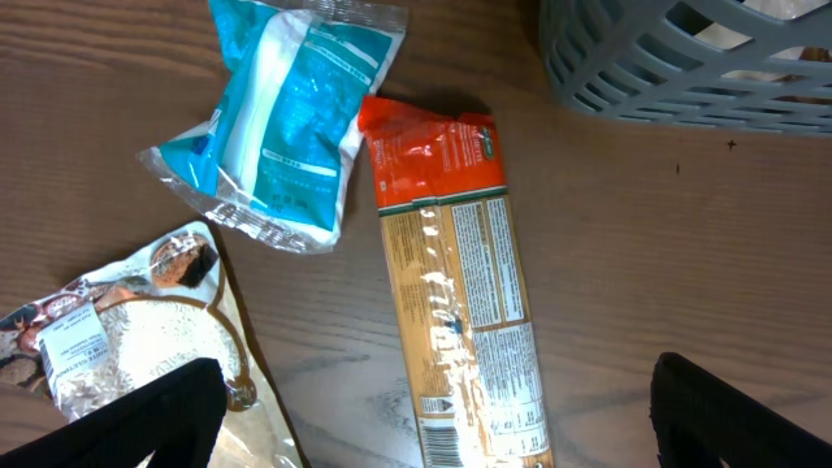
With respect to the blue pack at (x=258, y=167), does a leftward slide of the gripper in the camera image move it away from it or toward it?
toward it
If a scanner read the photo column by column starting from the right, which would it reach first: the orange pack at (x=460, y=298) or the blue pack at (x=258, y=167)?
the orange pack
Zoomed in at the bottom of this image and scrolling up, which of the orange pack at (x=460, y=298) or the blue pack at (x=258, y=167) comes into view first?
the orange pack
